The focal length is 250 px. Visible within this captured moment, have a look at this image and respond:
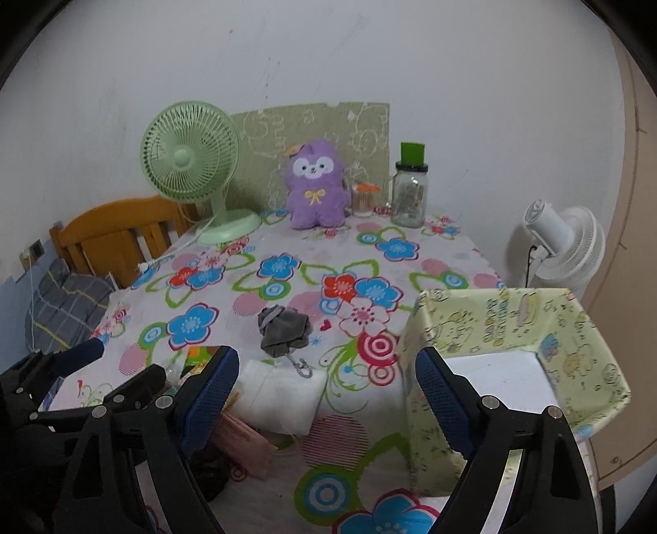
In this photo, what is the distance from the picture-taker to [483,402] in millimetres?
67

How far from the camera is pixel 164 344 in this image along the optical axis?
0.951ft

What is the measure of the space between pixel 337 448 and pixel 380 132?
2.098 feet

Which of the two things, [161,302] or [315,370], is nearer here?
[315,370]

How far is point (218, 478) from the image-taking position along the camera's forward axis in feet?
0.486

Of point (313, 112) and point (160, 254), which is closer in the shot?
point (313, 112)

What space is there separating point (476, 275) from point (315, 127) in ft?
1.617

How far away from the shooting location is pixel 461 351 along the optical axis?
0.751 ft

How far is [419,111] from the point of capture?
1.630 ft

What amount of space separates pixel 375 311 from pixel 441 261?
182 millimetres

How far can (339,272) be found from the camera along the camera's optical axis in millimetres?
407

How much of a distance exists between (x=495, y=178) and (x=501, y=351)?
1.924 feet

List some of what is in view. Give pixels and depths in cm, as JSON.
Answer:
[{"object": "white cloth", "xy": [283, 392], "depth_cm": 21.3}]

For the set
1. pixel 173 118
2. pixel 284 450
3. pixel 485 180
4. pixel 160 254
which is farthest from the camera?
pixel 160 254

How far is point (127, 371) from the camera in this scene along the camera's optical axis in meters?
0.248

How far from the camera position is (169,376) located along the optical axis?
0.249 meters

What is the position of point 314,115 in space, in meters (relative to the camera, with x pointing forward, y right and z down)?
(0.525, -0.029, -0.409)

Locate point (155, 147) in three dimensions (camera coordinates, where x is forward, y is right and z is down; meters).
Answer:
(0.359, -0.336, -0.264)
